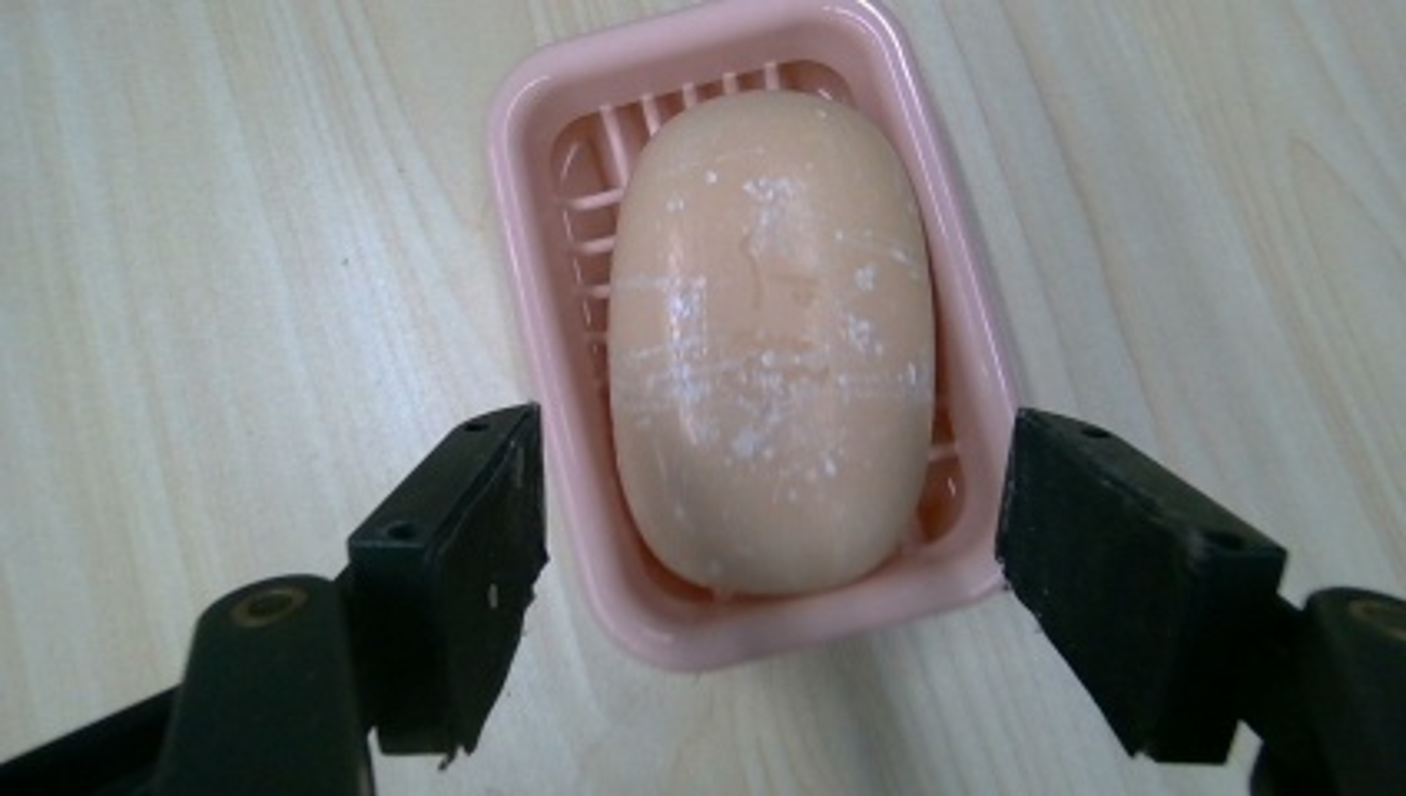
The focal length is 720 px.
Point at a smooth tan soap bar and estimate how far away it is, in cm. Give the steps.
Location: (774, 356)
Edge pixels: (770, 94), (770, 592)
Size in pixels = 592 - 94 = 498 px
True size: about 8.8 cm
Depth = focal length * true size / size in pixels = 720 * 8.8 / 498 = 12.7 cm
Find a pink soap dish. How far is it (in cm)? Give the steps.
Location: (588, 97)
Edge pixels: (536, 379), (980, 268)
Size in pixels = sqrt((980 - 536)^2 + (379 - 268)^2) = 458 px
True size: about 8.5 cm
Depth = focal length * true size / size in pixels = 720 * 8.5 / 458 = 13.4 cm
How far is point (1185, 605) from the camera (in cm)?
6.3
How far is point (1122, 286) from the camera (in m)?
0.164
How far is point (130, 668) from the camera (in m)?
0.165
